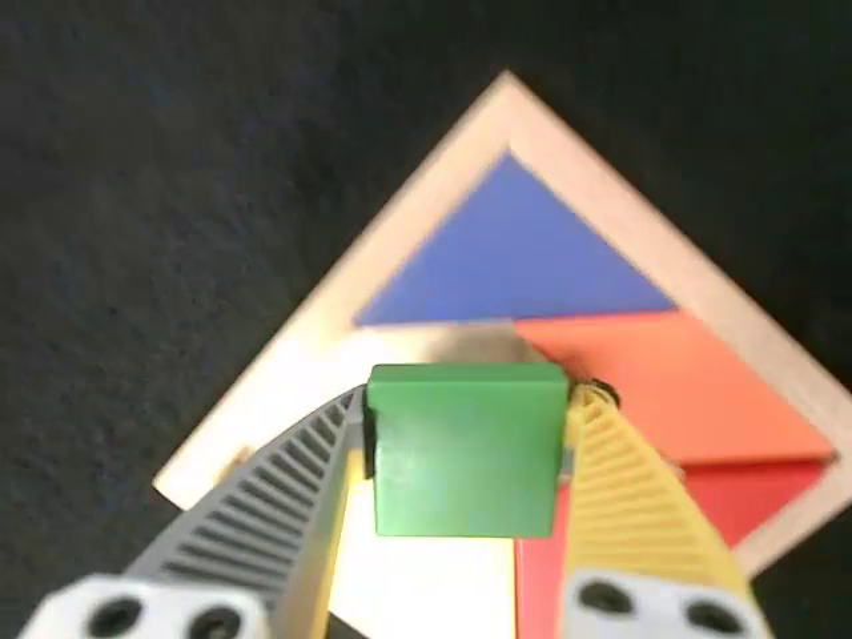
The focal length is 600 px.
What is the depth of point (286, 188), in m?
0.120
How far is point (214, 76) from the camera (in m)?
0.114
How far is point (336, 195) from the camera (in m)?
0.120
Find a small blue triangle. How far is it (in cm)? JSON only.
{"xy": [513, 256], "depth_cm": 12.1}
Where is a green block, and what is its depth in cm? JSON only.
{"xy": [469, 433], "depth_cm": 11.4}
